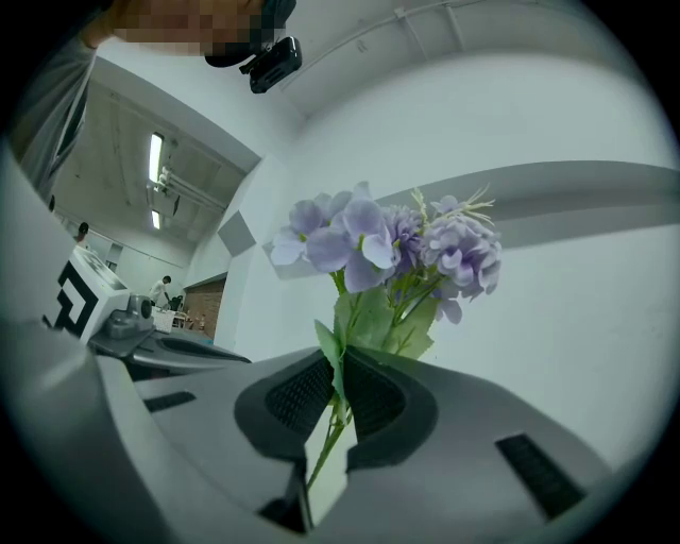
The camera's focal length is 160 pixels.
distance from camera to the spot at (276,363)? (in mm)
Looks like 72 millimeters.
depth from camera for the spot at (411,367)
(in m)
That's 0.067 meters.
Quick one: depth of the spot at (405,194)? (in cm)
Roughly 34.4 centimeters.
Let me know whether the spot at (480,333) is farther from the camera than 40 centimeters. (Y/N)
N
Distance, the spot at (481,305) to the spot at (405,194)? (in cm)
Approximately 28.6 centimeters.
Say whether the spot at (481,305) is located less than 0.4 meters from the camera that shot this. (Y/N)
Y
